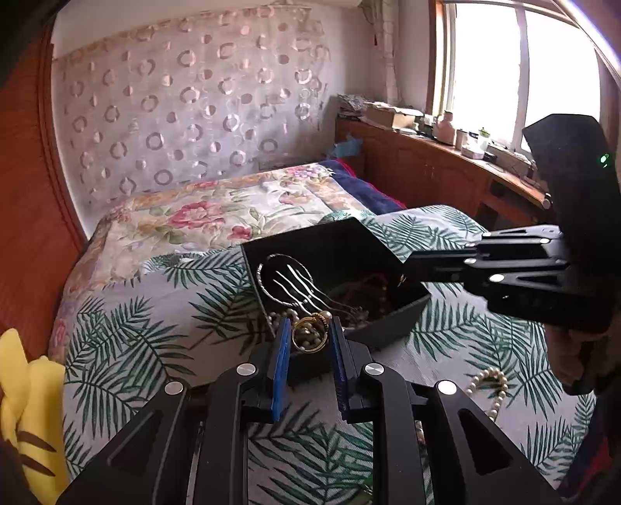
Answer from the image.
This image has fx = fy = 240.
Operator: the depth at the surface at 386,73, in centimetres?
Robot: 148.5
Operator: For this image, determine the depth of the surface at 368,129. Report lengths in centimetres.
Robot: 164.2
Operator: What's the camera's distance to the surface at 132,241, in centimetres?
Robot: 77.5
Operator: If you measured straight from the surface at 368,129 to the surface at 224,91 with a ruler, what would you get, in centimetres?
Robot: 118.7
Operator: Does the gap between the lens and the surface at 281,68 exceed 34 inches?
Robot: Yes
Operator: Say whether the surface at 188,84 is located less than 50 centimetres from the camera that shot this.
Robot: No
